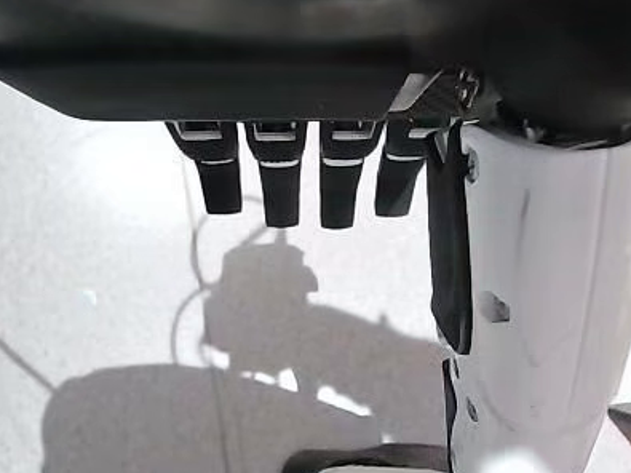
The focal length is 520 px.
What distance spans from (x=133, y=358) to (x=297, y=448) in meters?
0.155

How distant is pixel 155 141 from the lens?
1.561ft

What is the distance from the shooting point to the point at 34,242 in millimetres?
443

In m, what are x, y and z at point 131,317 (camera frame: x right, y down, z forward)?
(-0.155, 0.068, 0.436)

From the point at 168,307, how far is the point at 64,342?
87 millimetres

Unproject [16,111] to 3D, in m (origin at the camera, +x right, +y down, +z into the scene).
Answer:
(-0.266, -0.111, 0.469)

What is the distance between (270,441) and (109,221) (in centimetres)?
23.4

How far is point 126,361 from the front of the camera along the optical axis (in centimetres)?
42.6

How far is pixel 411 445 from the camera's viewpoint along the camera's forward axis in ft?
1.405

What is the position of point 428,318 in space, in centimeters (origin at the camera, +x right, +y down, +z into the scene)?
(10.1, 7.4, 46.2)

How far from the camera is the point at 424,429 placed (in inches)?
17.20

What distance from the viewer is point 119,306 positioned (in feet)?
1.433

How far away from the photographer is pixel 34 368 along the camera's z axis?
1.371 feet

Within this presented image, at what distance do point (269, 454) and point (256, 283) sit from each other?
14.2 cm

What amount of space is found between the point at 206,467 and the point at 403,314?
208mm

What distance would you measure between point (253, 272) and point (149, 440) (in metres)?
0.160

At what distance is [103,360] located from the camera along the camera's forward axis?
42.5 centimetres

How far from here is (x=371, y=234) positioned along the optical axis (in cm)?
47.7
